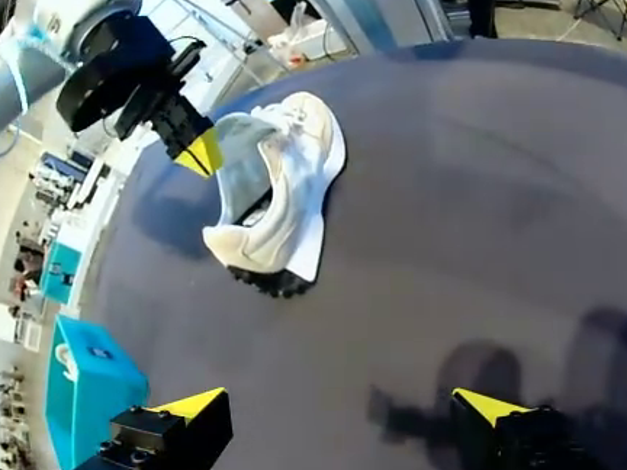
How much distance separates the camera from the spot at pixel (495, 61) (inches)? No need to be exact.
About 13 in
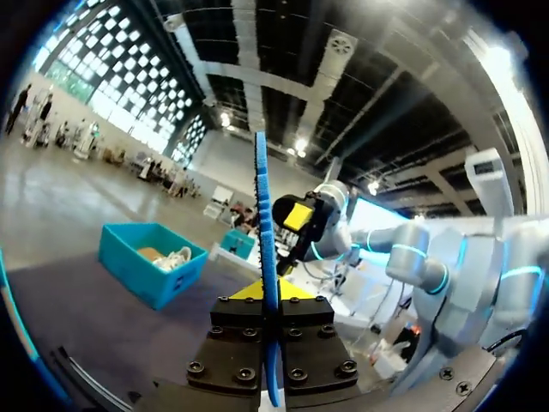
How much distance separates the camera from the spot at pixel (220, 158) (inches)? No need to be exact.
About 325 in
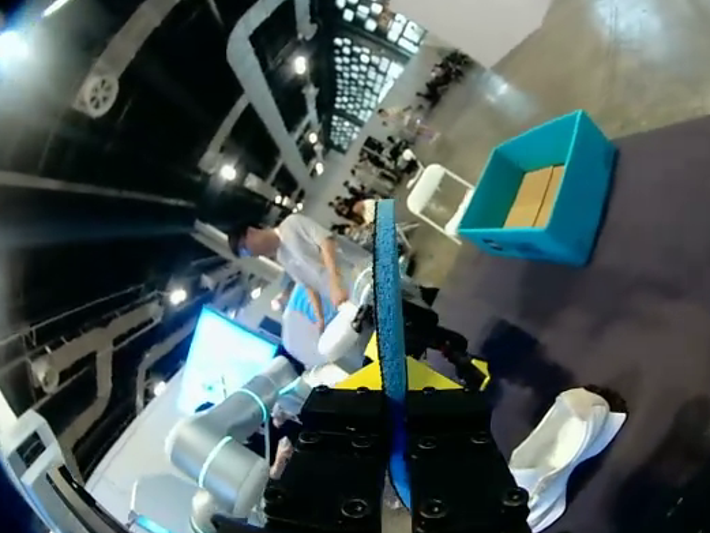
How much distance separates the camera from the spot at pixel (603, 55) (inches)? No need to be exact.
About 52 in
